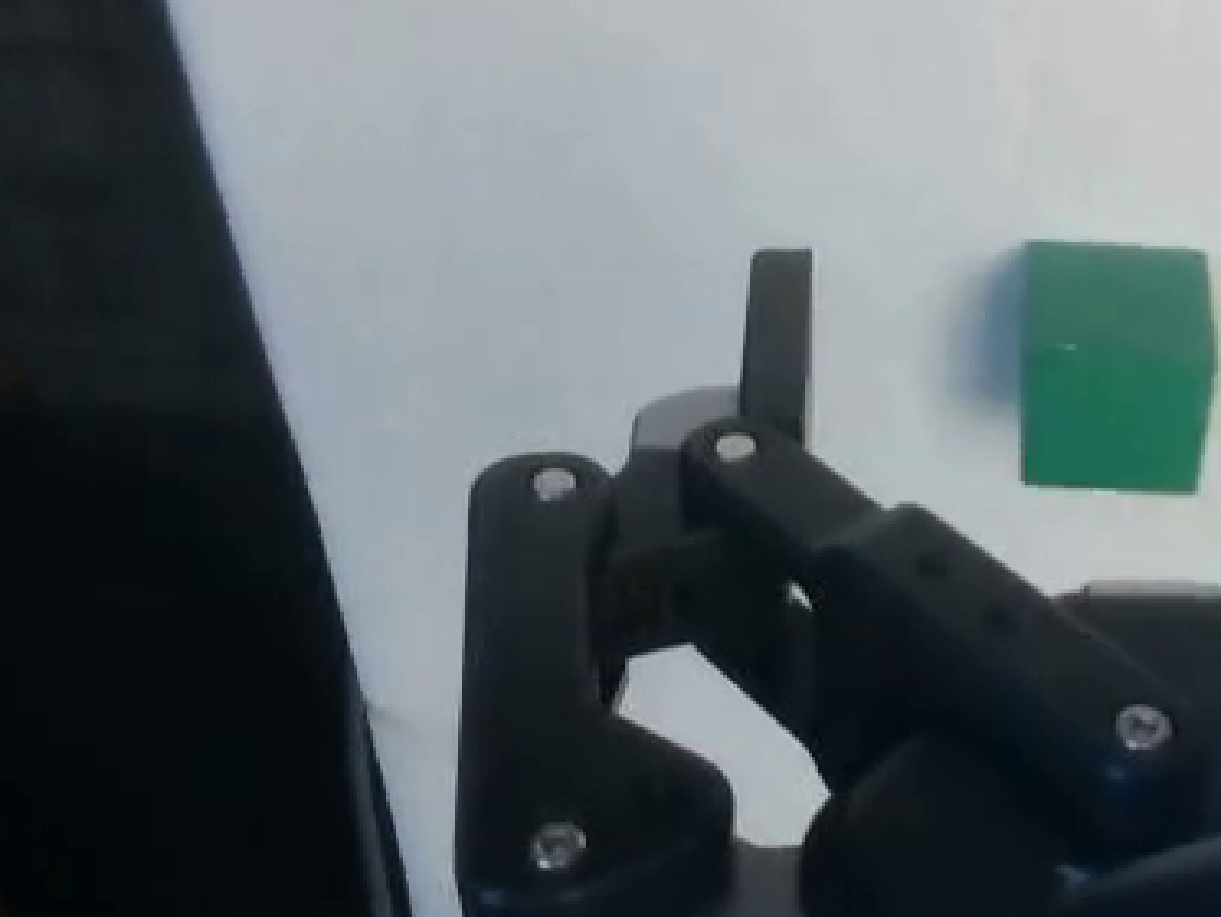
> the green block how wide
(Unit: centimeters) A rough figure will do.
Somewhere near 5 centimetres.
